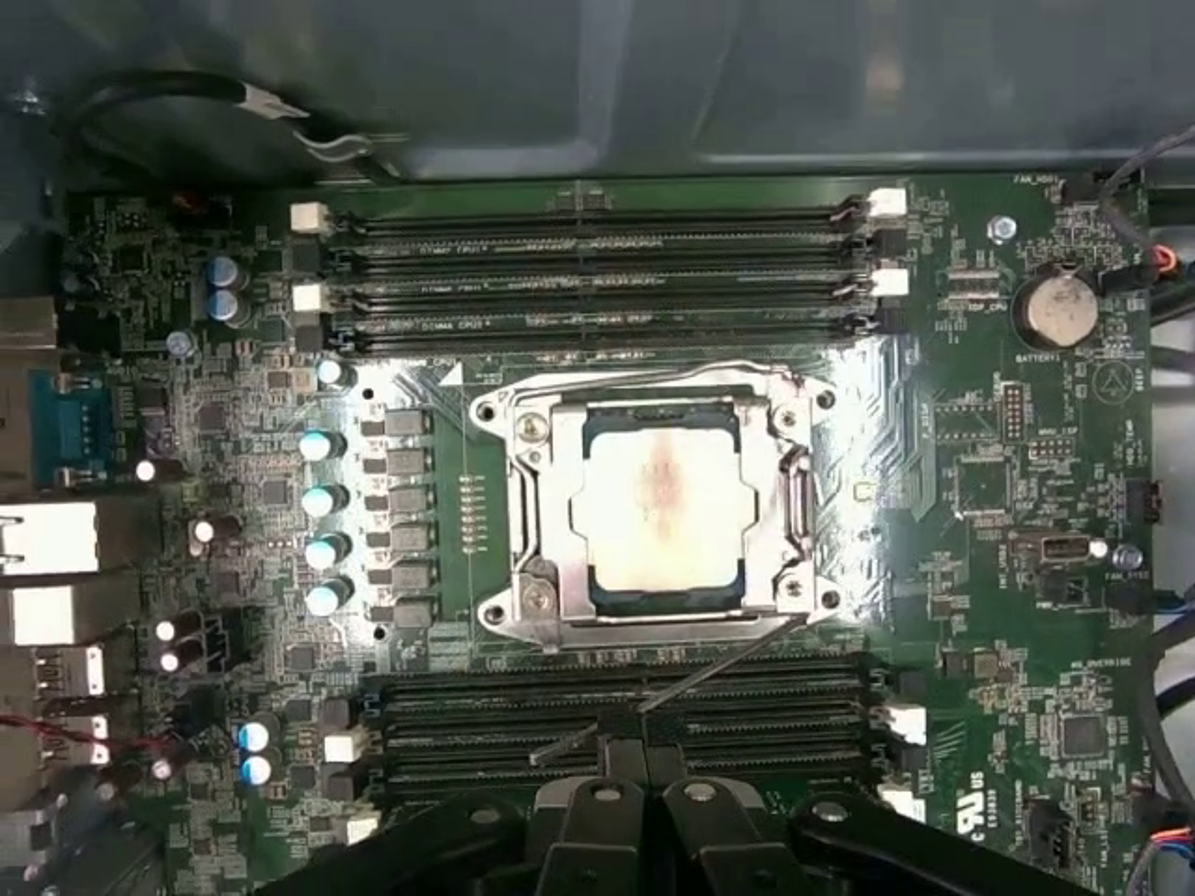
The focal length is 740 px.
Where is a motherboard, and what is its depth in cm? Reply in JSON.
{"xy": [492, 456], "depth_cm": 20.6}
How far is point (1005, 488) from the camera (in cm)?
21.2
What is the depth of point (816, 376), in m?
0.21
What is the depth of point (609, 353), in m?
0.21
